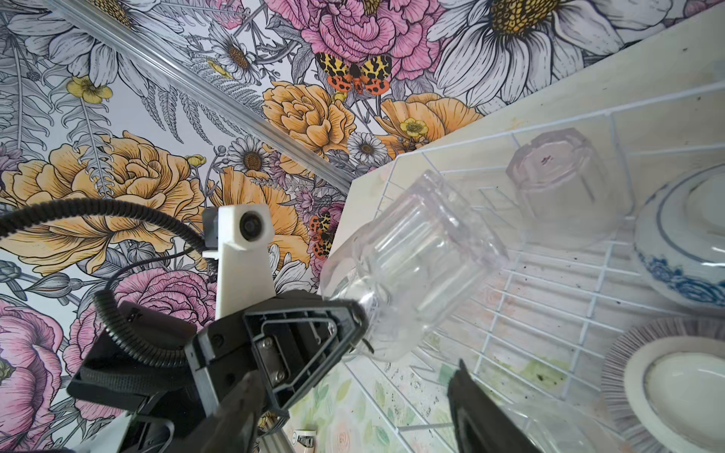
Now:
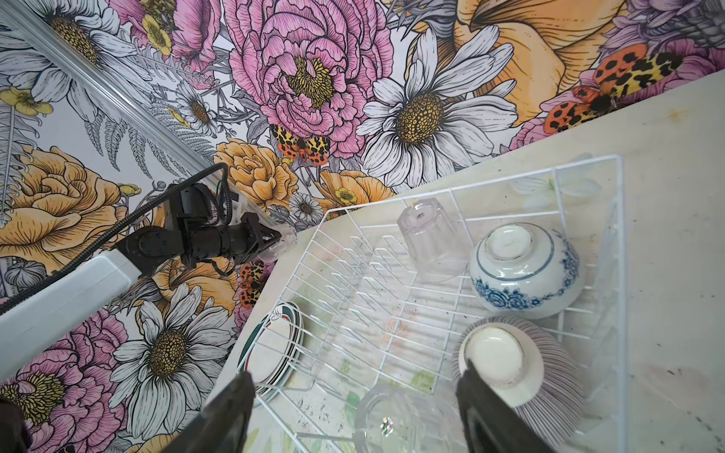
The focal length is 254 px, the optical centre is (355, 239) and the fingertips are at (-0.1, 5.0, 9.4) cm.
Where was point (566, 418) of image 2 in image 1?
out of view
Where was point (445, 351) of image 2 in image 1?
[582, 347]
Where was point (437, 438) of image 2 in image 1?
out of view
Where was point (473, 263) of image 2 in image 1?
[645, 229]
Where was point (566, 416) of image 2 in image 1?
out of view
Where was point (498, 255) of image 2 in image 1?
[716, 226]
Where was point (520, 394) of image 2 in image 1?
out of view
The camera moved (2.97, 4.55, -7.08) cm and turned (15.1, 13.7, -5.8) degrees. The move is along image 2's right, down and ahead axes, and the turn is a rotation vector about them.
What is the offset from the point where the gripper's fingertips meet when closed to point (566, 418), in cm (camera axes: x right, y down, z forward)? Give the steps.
In image 1: out of view, so can't triangulate
Depth ≈ 20.3 cm
Right of the camera ≈ 17.0 cm
Down from the camera ≈ 13.3 cm
Offset = (right, down, depth) − fingertips = (17.0, 13.3, 20.3) − (-0.1, 5.0, 9.4) = (17.1, 8.3, 10.9) cm
If I closed now, would that point be between the fingertips? no
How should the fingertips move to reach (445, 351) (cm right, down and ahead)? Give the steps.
In image 1: (582, 347)
Lens distortion: small
Corrected for the turn = (582, 347) rotated by (-15.1, -13.7, 5.8) degrees = (501, 431)
Shift in y = 431 − 351 = 80 px
Pixels from centre = 431 − 239 = 192 px
Depth = (focal length × move down − pixels from centre × move ahead) ÷ shift = (254 × 4.55 − 192 × (-7.08)) ÷ 80 = (1155.7 − (-1359.36)) ÷ 80 = 2515.06 ÷ 80 = 31.4 cm
Right of the camera ≈ 11.2 cm
Down from the camera ≈ 12.9 cm
Offset = (right, down, depth) − fingertips = (11.2, 12.9, 31.4) − (-0.1, 5.0, 9.4) = (11.3, 7.9, 22.0) cm
If I closed now, would that point be between the fingertips? no
